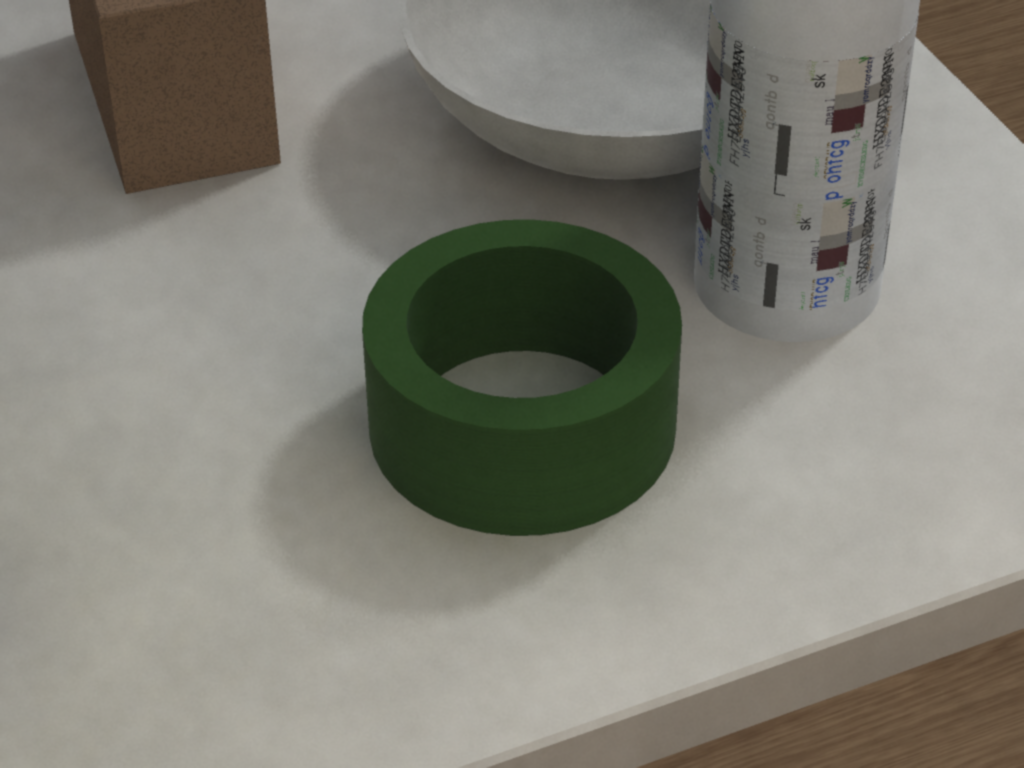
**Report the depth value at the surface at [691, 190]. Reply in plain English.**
87.9 centimeters or so.

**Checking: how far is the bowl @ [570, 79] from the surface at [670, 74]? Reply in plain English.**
They're about 4.1 centimeters apart.

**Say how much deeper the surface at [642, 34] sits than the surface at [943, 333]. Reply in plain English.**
Roughly 13.0 centimeters.

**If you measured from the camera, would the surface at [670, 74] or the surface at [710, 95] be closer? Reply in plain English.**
The surface at [710, 95], I think.

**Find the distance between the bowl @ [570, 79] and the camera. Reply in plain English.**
Around 92.7 centimeters.

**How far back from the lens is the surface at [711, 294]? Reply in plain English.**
82.1 centimeters.

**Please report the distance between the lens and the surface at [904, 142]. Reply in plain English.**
About 90.1 centimeters from the camera.

